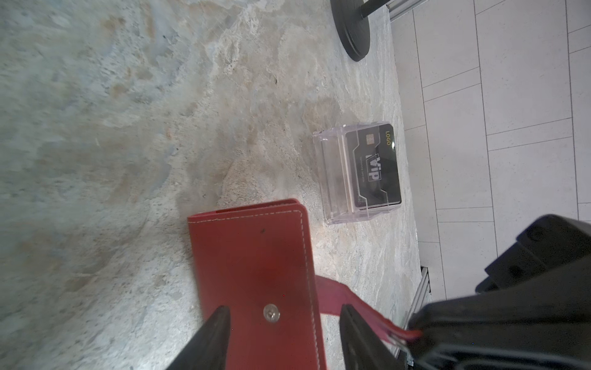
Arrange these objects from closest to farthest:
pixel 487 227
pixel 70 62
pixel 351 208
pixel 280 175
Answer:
pixel 70 62 → pixel 280 175 → pixel 351 208 → pixel 487 227

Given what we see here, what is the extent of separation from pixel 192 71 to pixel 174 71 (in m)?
0.013

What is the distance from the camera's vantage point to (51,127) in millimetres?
91

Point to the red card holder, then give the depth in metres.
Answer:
[256, 272], 0.112 metres

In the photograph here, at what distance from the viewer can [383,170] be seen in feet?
0.842

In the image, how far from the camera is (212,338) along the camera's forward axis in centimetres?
7.2

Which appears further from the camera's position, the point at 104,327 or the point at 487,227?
the point at 487,227

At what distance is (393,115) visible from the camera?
1.695 feet

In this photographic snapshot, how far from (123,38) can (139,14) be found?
0.065 ft

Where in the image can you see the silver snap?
(271, 313)

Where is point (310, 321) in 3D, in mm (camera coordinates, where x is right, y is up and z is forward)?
(12, -60, 105)

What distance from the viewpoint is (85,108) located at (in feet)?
0.328

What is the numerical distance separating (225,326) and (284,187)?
13.2 cm

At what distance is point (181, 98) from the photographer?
134mm

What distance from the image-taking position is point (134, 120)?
0.114m

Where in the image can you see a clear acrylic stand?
[333, 179]

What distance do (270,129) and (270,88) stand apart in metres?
0.038

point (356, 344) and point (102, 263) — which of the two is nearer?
point (356, 344)

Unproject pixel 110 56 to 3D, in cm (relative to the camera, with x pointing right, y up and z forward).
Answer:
(-9.3, 6.8, 10.9)

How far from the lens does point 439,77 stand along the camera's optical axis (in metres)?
0.573
